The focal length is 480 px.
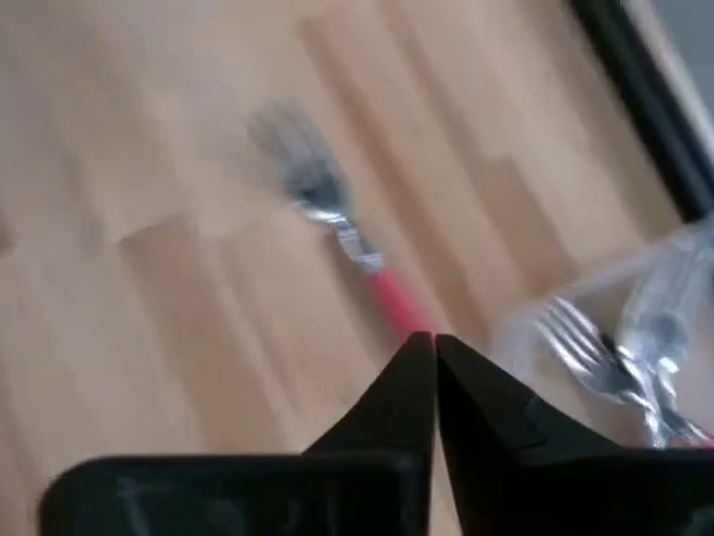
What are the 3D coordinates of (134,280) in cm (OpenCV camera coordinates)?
(-11.1, 0.6, 25.1)

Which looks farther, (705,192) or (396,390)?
(705,192)

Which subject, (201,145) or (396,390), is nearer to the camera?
(396,390)

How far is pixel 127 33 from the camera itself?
0.261m

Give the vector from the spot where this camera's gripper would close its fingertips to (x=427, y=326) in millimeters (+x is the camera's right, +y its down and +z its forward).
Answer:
(18, 12, 138)

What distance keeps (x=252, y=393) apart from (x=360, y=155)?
0.133 meters

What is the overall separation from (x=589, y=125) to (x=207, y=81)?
206mm

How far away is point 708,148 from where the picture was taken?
0.237 meters

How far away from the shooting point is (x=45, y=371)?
0.813ft

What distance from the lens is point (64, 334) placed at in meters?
0.249

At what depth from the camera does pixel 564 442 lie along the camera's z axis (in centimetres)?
5.8

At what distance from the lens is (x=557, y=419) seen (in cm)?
6.5

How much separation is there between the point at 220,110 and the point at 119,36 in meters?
0.066

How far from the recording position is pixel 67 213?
0.254m

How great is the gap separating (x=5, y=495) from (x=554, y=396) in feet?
0.896

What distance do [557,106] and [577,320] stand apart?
0.380 feet

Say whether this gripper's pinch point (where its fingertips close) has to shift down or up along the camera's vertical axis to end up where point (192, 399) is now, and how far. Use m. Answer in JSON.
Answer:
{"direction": "down", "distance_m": 0.047}

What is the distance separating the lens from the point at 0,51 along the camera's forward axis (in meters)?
0.261

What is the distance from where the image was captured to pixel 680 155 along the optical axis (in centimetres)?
24.1

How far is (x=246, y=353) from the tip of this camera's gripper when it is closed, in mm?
159

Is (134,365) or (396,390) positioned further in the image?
(134,365)

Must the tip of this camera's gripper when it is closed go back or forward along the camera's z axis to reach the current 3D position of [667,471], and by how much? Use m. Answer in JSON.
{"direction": "back", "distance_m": 0.075}

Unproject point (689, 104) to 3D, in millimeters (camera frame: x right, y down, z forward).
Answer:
(174, -85, 238)

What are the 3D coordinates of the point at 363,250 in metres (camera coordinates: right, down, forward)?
(0.004, -0.009, 0.250)

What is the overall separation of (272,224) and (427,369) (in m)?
0.182
